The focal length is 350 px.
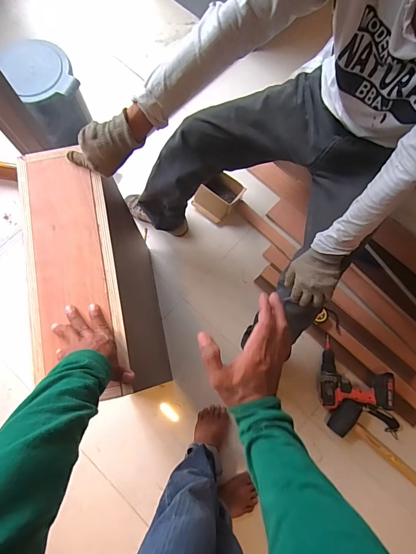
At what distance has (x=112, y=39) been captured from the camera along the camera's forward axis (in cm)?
157.5

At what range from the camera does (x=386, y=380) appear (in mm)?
1073

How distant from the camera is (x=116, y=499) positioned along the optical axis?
1084mm

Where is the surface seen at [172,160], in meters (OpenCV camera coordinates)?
(-0.098, -0.327, 0.966)

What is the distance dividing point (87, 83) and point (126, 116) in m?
1.037

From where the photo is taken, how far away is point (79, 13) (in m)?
1.625

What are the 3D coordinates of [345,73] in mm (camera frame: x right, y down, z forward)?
(261, -388, 658)

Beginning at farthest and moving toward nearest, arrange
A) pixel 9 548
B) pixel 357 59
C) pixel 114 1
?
pixel 114 1
pixel 357 59
pixel 9 548

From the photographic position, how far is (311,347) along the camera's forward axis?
3.891ft

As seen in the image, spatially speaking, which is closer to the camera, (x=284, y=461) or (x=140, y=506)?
(x=284, y=461)

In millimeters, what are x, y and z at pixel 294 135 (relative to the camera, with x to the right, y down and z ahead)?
(213, -346, 847)

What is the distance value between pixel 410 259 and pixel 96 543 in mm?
1283

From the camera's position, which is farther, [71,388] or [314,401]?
[314,401]

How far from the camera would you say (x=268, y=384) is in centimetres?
46.6

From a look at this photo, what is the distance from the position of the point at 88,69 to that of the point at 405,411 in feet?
5.737

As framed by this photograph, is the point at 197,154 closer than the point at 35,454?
No

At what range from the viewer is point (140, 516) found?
108.1cm

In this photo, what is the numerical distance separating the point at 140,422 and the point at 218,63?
3.374ft

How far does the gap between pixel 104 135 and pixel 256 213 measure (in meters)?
0.820

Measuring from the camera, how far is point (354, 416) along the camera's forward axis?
110.6cm

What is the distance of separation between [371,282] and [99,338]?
1.023 m

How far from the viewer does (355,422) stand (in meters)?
1.107

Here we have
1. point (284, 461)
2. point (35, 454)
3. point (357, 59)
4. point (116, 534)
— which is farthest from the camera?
point (116, 534)
